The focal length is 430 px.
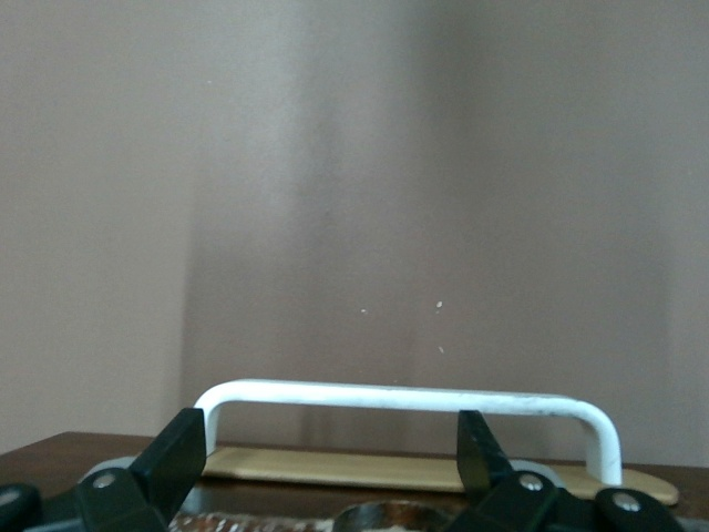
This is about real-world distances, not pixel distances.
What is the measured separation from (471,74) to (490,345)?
20.0 centimetres

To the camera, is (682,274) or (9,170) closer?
(682,274)

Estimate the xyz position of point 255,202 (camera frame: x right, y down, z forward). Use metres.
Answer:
(-0.077, -0.051, 0.320)

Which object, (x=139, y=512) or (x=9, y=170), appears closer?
(x=139, y=512)

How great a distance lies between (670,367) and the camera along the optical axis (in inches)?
11.98

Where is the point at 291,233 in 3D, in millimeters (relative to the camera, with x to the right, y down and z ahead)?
(-49, -28, 318)

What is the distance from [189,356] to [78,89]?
22.4cm

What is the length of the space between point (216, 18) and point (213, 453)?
0.311 meters

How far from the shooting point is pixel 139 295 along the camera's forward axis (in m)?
0.320

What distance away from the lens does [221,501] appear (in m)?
0.157

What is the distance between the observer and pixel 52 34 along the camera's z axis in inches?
13.04

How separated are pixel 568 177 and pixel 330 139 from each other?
178mm

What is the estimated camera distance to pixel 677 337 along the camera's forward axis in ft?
1.001

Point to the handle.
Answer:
[404, 397]

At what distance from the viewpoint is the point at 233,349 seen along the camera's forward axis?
1.037 feet

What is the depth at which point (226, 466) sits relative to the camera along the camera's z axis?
0.576ft

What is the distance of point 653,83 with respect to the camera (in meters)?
0.313

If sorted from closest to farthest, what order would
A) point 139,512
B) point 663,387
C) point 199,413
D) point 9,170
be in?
point 139,512
point 199,413
point 663,387
point 9,170
